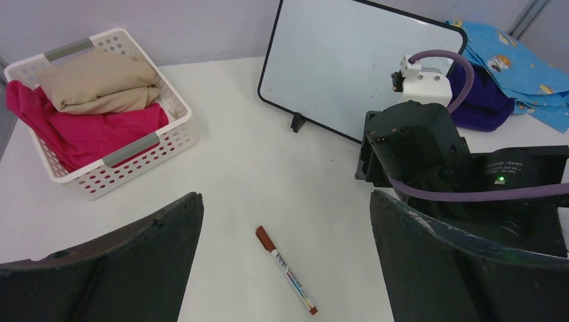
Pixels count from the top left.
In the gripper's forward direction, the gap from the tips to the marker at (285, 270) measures 5.9 centimeters.
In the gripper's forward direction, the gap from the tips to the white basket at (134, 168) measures 20.4 centimeters.
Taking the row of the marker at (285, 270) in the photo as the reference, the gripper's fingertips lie above it.
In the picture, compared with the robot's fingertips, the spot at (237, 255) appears lower.
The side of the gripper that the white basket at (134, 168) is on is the left.
